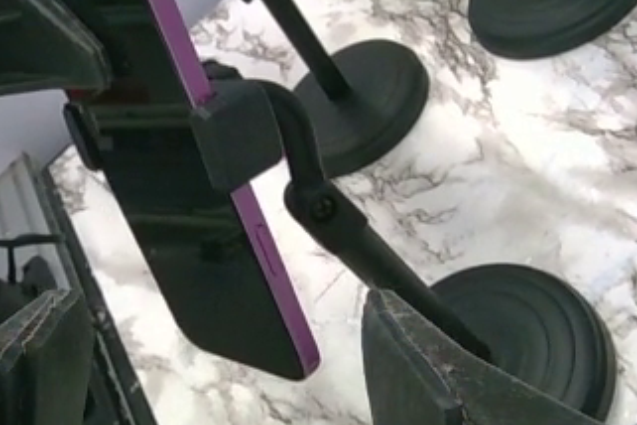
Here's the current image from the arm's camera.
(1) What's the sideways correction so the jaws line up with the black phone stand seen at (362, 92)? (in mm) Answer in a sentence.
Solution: The lateral shift required before the jaws line up with the black phone stand seen at (362, 92) is 80 millimeters to the right.
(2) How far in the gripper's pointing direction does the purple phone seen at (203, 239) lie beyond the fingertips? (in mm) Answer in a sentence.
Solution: Along the gripper's pointing direction, the purple phone seen at (203, 239) lies ahead of the fingertips by 66 millimeters.
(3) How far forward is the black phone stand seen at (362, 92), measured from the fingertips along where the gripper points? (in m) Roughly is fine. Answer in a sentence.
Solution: The approach depth from the fingertips to the black phone stand seen at (362, 92) is about 0.31 meters.
